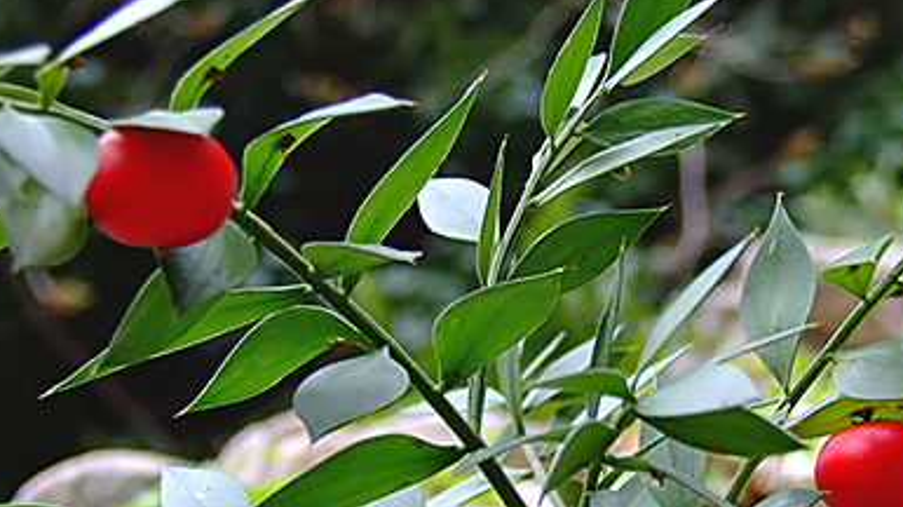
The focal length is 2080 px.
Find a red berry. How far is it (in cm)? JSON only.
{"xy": [160, 186], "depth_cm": 17.2}
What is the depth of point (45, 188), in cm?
16.2
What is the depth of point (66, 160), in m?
0.163
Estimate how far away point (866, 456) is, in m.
0.208
